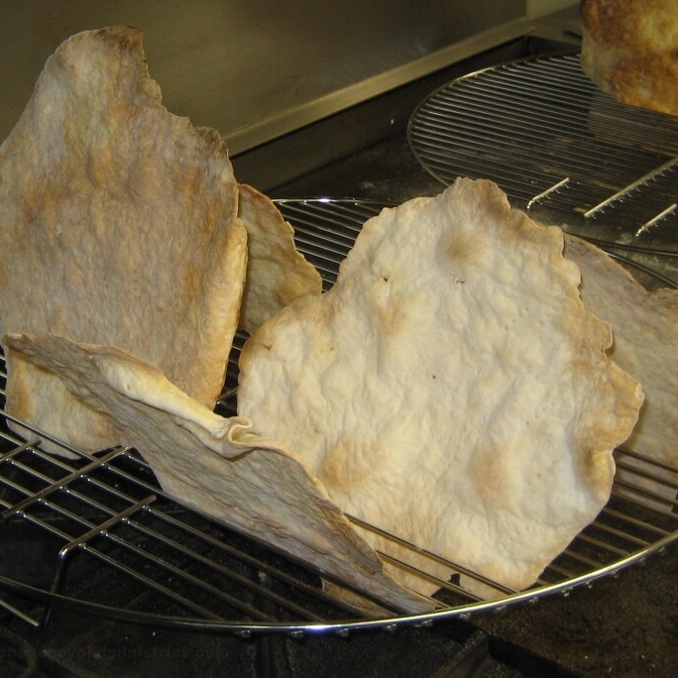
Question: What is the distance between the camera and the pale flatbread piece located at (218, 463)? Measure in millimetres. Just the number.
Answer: 844

